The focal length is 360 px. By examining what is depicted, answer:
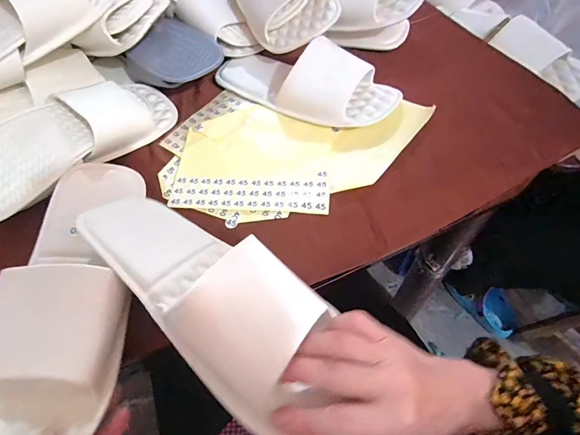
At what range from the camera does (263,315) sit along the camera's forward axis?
0.819ft

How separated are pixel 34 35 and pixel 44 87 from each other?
0.061m

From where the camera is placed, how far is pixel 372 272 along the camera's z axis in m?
1.128

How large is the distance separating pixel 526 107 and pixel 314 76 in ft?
0.797

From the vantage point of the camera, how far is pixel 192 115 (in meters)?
0.445

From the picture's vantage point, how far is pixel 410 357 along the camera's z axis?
26.5 cm

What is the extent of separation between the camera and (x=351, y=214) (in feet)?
1.182

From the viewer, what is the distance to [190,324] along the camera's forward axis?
23.2cm

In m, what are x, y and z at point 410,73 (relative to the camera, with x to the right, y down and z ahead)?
(0.160, -0.192, 0.487)

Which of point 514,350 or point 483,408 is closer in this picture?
point 483,408

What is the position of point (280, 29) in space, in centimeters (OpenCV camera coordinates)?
(-1.3, -23.9, 45.5)

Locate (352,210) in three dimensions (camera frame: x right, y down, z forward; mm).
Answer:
(61, -6, 361)

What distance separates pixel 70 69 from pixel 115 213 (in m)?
0.248

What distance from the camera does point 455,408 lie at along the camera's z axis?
0.260 metres

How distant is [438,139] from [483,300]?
0.806 meters

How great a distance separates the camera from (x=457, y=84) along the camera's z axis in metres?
0.460

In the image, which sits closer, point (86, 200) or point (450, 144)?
point (86, 200)

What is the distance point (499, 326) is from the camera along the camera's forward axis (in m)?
1.021

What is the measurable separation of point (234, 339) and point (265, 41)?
0.381 meters

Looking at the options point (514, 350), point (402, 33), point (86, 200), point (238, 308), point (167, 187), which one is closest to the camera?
point (238, 308)

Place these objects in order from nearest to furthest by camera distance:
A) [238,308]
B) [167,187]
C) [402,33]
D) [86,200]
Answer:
[238,308] → [86,200] → [167,187] → [402,33]

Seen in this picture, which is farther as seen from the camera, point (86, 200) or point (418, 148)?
point (418, 148)

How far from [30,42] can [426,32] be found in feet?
1.634
